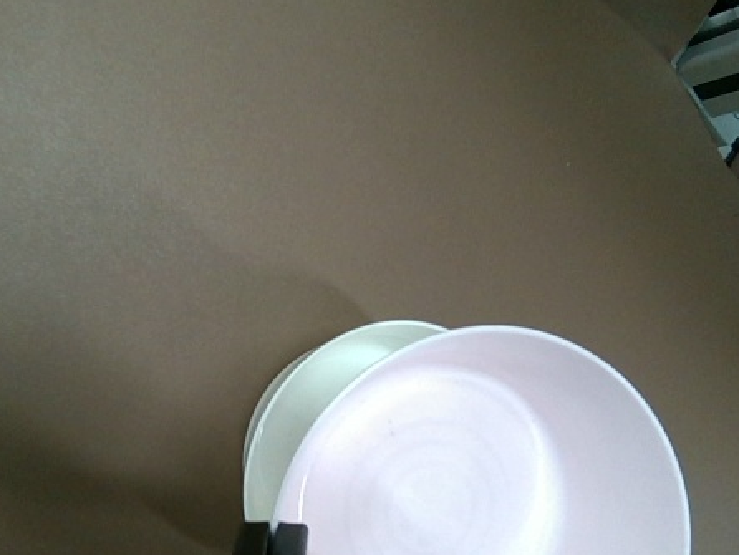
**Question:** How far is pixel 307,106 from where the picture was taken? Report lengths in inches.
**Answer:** Around 10.6 in.

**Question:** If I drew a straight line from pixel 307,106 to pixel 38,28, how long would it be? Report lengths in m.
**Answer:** My estimate is 0.104 m.

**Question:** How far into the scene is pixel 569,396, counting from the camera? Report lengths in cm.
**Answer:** The depth is 18.2 cm.

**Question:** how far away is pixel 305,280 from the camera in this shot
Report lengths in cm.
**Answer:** Maybe 27.0 cm.

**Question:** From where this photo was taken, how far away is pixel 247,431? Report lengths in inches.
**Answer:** Roughly 10.1 in from the viewpoint.

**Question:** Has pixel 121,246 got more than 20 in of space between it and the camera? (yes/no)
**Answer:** no

